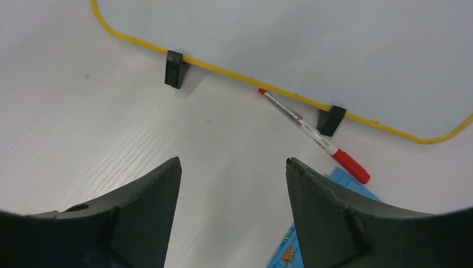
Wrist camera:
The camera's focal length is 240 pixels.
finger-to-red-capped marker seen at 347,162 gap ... 14 cm
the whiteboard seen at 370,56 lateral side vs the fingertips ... right
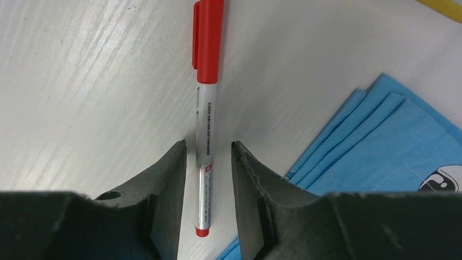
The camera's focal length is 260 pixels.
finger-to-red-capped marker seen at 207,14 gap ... 7 cm
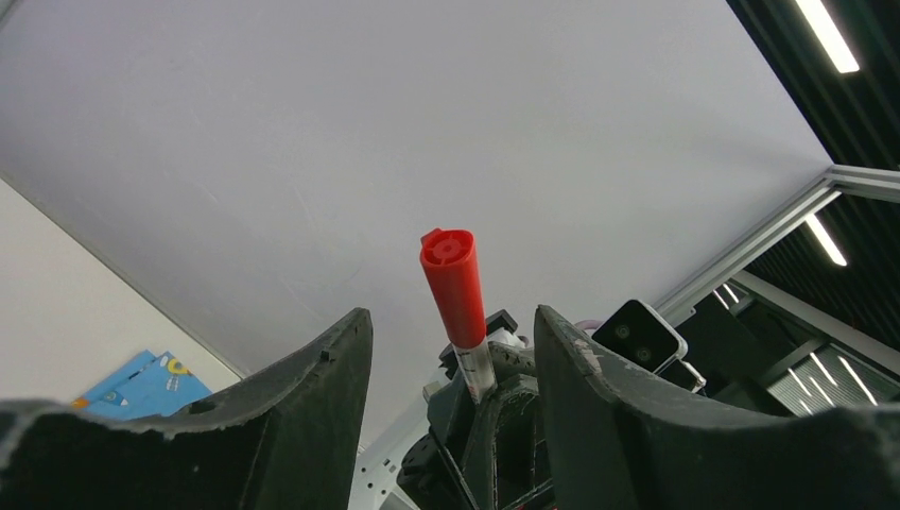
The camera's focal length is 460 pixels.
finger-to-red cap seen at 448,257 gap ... 6 cm
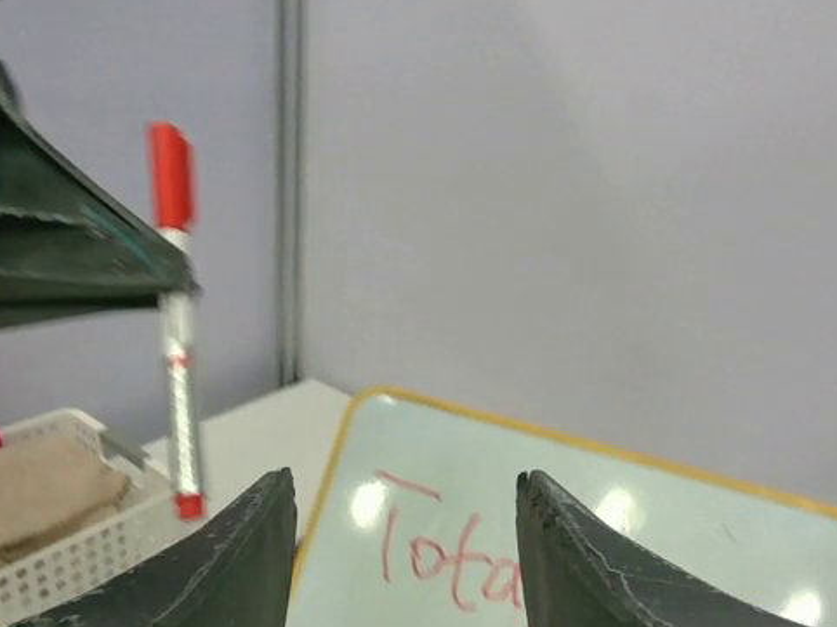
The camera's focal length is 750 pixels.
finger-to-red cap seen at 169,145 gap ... 17 cm
